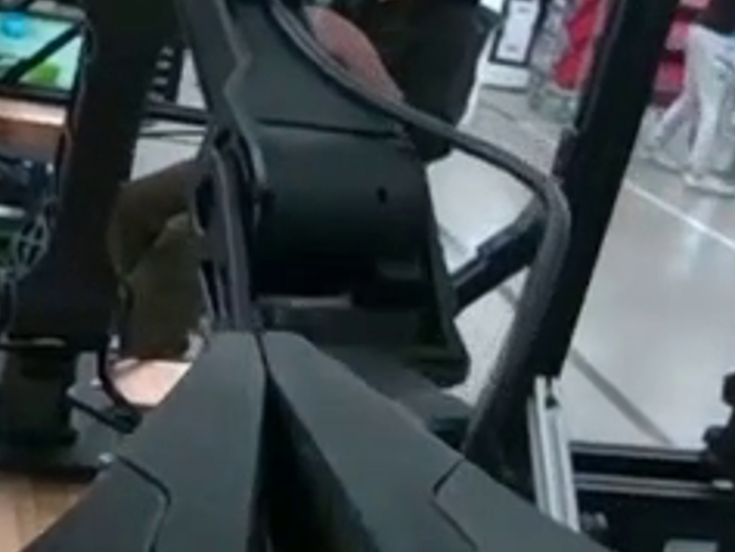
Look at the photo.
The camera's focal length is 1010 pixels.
**How far is pixel (469, 538) from where the picture was taken in centimeters? A rough figure will do. Just the number.**
7

**Is it more than 41 cm from the camera to pixel (550, 463)?**
Yes.

**Distance between pixel (417, 547) and pixel (550, 463) please
In centimeters, please. A rough figure will do. Just the number.**
73

